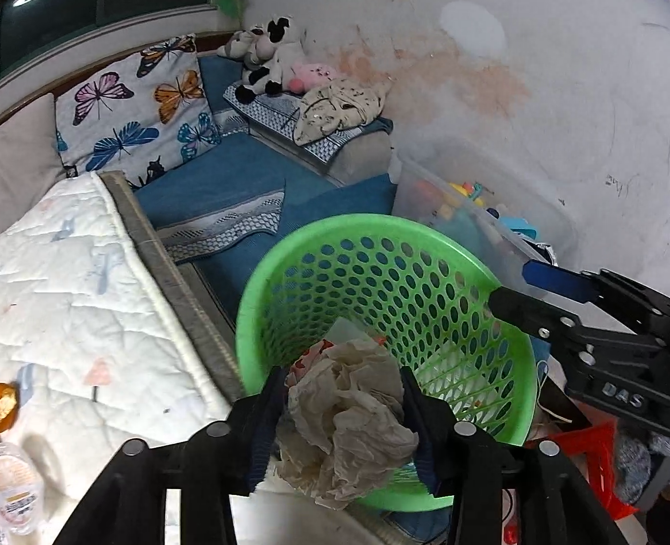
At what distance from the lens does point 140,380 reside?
6.47 inches

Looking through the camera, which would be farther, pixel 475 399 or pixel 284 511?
pixel 475 399

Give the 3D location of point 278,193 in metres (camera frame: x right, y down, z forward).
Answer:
(-0.159, -0.222, 0.804)

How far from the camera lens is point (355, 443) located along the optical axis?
0.08 meters

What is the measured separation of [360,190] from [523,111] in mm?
534

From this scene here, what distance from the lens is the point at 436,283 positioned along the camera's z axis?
328mm

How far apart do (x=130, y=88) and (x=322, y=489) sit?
109.7 cm

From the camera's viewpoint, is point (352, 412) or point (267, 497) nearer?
point (352, 412)

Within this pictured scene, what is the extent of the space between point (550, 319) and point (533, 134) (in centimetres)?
71.4

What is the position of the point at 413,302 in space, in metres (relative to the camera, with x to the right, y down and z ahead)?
(0.099, 0.037, 0.360)

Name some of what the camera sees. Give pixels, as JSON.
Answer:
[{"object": "green mesh basket", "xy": [364, 220]}, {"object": "white quilt", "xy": [52, 309]}]

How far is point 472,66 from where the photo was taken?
587 millimetres

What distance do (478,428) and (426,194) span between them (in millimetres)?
544

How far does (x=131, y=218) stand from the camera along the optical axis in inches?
11.03

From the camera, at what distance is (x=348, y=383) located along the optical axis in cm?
9.0

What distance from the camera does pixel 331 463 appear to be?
0.279 ft

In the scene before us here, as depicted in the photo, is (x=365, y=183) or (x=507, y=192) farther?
(x=365, y=183)

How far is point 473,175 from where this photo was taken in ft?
2.44
